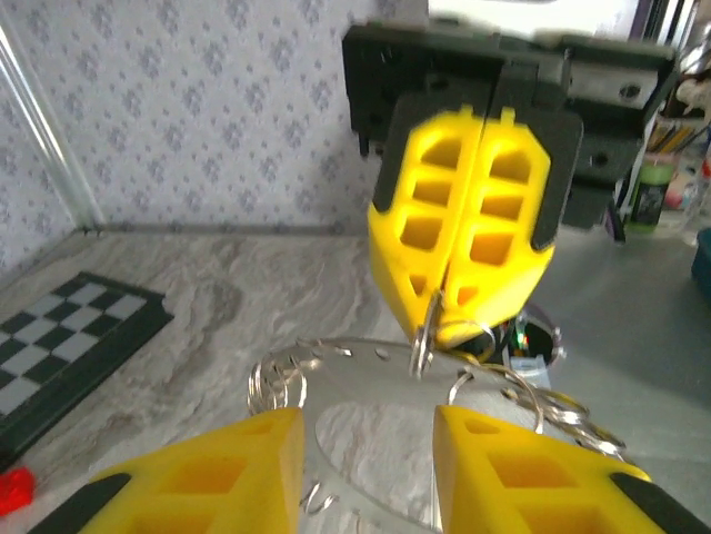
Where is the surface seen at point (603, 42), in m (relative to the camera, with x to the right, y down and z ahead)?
(0.074, -0.068, 0.131)

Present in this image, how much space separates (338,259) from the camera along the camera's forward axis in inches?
28.62

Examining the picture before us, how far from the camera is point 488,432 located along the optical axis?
7.7 centimetres

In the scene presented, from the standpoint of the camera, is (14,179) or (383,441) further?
(14,179)

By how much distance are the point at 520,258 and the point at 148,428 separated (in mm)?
496

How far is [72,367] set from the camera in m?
0.51

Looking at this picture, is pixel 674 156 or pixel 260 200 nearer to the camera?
pixel 674 156

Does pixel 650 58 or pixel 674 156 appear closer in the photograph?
pixel 650 58

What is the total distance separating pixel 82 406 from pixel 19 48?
63.7 centimetres

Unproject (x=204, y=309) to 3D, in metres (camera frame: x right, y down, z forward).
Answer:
(-0.230, 0.062, 0.642)

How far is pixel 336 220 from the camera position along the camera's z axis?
2.809 ft

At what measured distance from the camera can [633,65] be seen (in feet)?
0.43

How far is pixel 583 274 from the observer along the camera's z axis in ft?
2.13

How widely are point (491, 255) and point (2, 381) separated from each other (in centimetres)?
60.4

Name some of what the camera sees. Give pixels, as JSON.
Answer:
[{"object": "keyring", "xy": [422, 333]}]

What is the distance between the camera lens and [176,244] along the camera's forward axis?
0.80 meters

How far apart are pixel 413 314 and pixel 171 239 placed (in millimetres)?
794

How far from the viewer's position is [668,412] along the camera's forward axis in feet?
1.49
